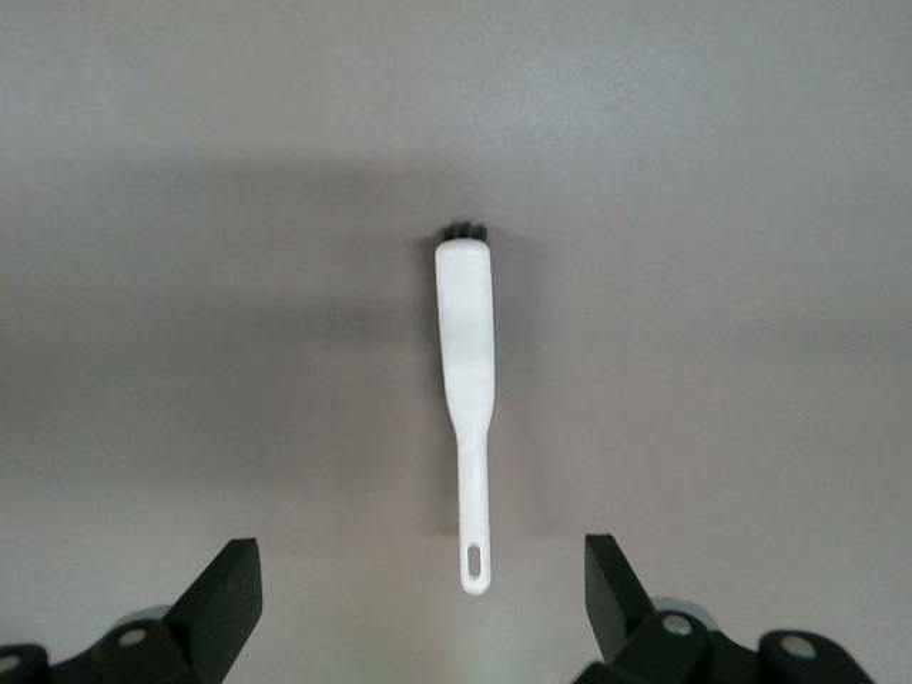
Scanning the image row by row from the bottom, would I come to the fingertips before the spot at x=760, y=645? no
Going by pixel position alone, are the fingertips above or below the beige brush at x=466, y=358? below
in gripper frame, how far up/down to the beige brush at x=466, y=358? up by 2.1 centimetres
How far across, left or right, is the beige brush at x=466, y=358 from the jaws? right by 1.8 centimetres
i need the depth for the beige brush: 40.3 centimetres
